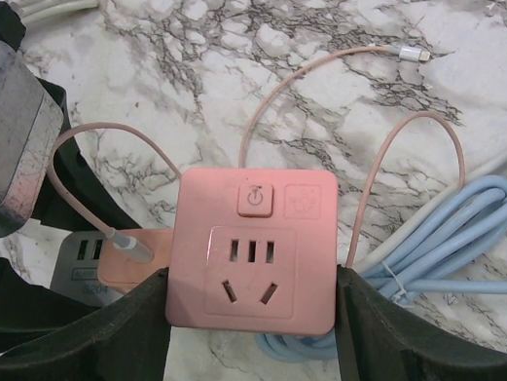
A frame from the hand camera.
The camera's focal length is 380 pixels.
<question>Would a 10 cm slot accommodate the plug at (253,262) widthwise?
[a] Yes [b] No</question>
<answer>[a] Yes</answer>
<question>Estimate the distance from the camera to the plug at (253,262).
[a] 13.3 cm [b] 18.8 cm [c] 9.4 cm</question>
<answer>[a] 13.3 cm</answer>
